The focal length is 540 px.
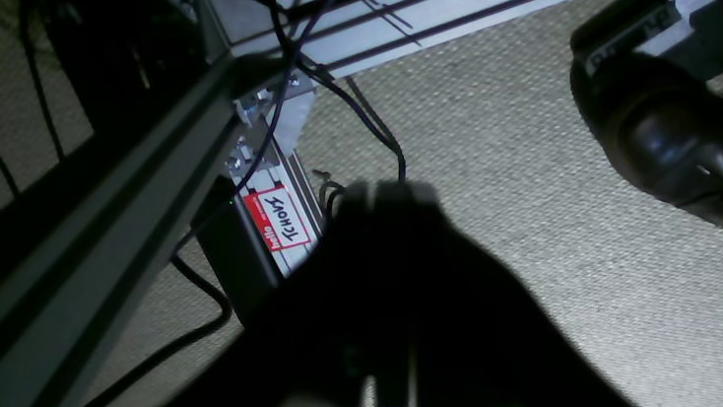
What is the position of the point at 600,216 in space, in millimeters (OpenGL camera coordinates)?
(291, -16, -636)

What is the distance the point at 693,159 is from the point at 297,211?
0.376m

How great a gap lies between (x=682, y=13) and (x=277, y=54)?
371mm

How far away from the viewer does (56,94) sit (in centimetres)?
62.6

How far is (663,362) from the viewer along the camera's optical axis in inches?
29.39

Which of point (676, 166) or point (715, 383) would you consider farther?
point (715, 383)

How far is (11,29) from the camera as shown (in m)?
0.601

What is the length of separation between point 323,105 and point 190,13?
0.180 meters

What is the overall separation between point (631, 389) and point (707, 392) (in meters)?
0.122

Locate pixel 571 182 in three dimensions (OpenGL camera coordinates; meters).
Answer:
(0.247, 0.024, -0.618)

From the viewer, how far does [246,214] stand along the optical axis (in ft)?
1.931

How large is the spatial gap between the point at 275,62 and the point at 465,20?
0.555 feet

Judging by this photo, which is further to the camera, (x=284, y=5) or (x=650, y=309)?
(x=650, y=309)

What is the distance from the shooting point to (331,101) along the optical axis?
23.06 inches

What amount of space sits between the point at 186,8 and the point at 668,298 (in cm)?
66.3

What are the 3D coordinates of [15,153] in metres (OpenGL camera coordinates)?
(-0.401, 0.056, -0.668)

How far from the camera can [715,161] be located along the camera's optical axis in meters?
0.407

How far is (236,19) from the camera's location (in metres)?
0.473

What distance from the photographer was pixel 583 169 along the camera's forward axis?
0.609m

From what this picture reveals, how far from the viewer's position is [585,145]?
595mm

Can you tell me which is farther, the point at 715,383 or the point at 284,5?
the point at 715,383
